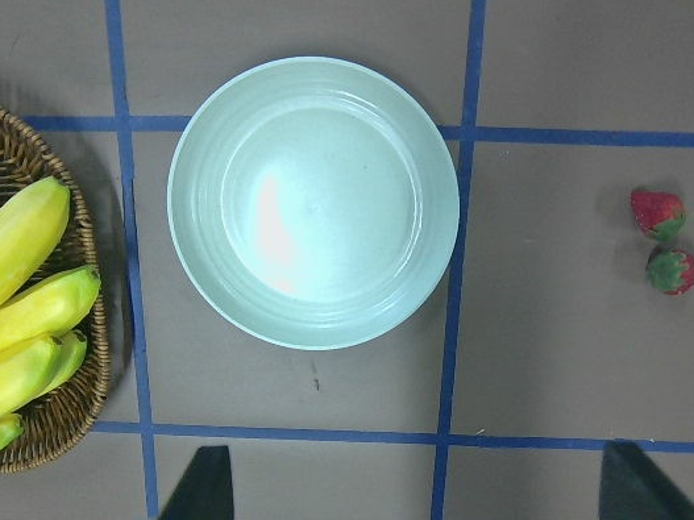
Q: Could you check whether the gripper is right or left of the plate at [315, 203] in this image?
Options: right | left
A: right
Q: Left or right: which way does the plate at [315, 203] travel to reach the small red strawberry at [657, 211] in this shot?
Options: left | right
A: right
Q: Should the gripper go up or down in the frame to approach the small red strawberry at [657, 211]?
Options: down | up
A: up
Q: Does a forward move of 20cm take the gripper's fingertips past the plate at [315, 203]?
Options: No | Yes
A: No
